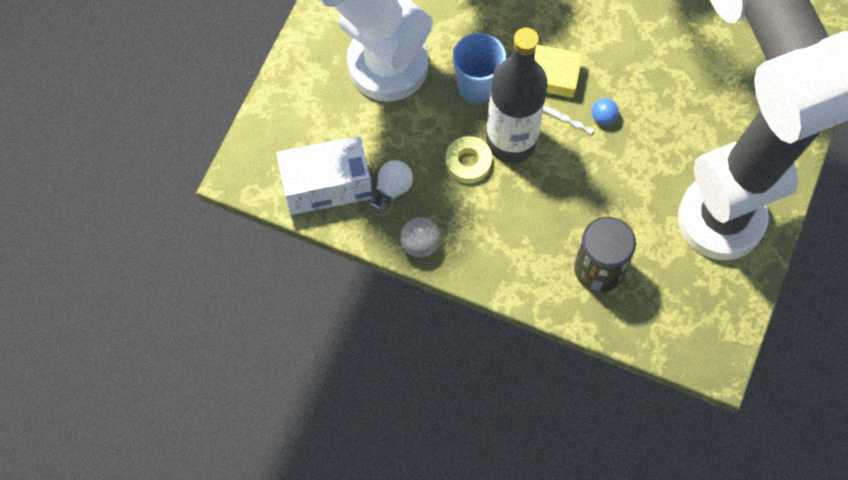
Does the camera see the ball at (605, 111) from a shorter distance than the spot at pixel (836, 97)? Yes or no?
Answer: no
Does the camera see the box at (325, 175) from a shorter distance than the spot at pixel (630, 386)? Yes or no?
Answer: yes
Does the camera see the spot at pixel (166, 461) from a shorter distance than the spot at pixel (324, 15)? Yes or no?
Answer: no
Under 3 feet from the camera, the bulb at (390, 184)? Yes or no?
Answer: no
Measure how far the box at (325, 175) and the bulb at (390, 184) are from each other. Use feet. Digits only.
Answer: 0.3
